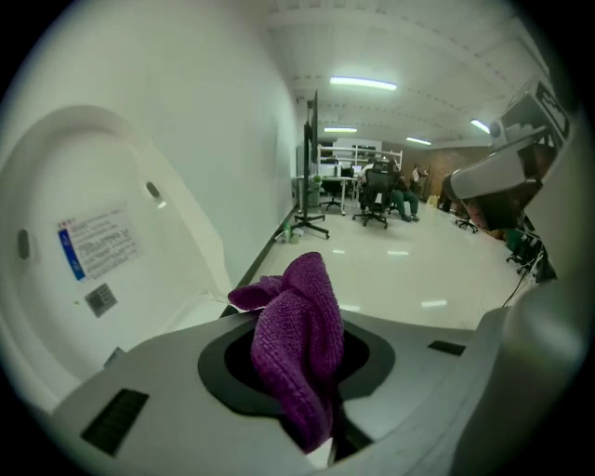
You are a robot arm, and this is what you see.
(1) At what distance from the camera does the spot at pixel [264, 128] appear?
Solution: 122cm
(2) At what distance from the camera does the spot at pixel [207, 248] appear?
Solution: 34cm
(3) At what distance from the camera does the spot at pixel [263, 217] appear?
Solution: 136cm
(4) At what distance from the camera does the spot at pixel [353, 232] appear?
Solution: 203cm
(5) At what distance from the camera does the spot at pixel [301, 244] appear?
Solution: 171cm
